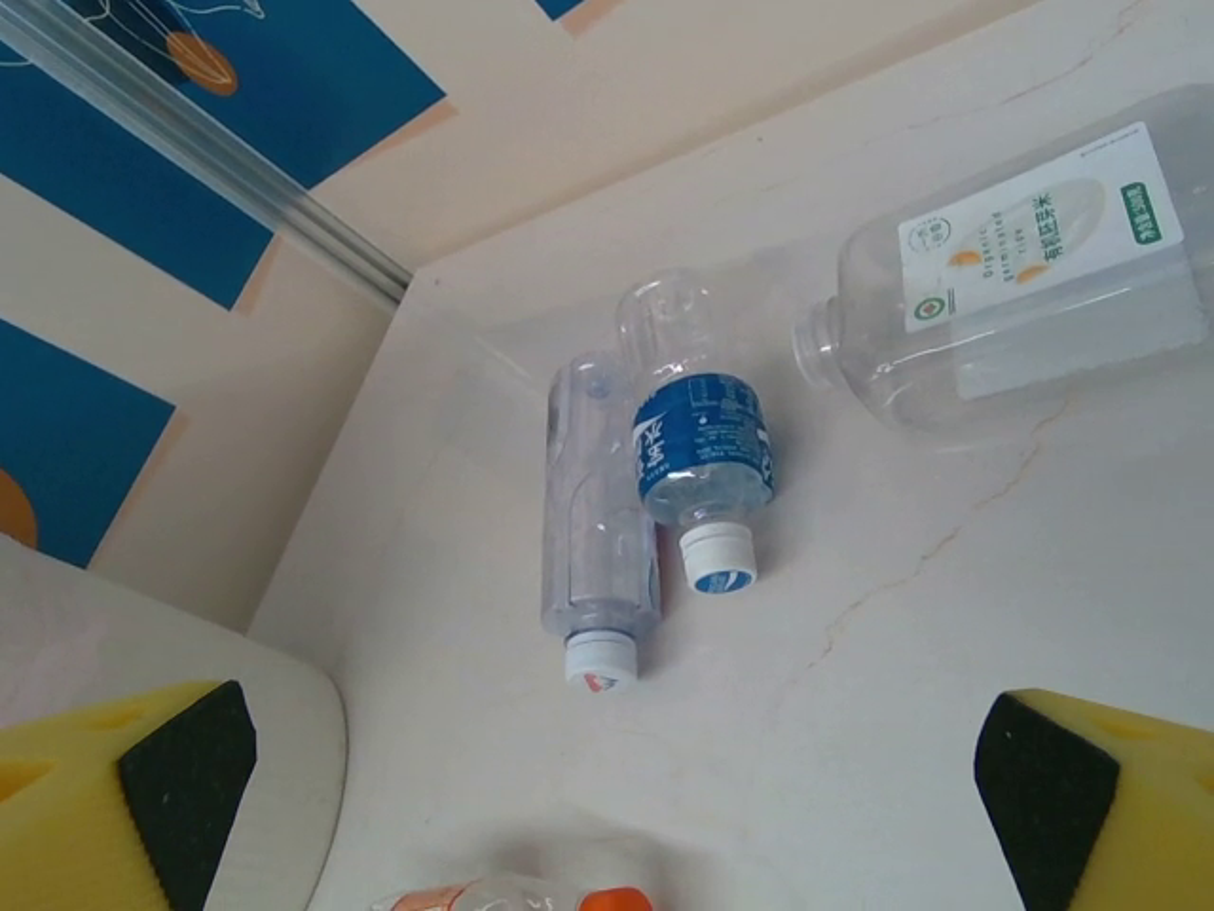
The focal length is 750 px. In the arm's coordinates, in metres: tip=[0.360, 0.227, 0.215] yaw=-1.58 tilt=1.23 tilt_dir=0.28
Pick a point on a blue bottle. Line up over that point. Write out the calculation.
Blue bottle: at (698, 452)
Going straight down, the gripper lands at: (1044, 901)
Error right in the image ≈ -0.070 m
Error up in the image ≈ 0.165 m
Image right, in the arm's axes = (cos(yaw), sin(yaw)) = (cos(-1.58), sin(-1.58)) = (-0.009, -1.000)
Image up, in the arm's axes = (-sin(yaw), cos(yaw)) = (1.000, -0.009)
Move = error right × image right + error up × image up = -0.070 × (-0.009, -1.000) + 0.165 × (1.000, -0.009) = (0.166, 0.069) m
New position = tip + move = (0.360, 0.227) + (0.166, 0.069) = (0.526, 0.296) m
Length of the move = √(0.166² + 0.069²) = 0.180 m
Already lined up (within 0.02 m)? 0.180 ≥ 0.02, so no
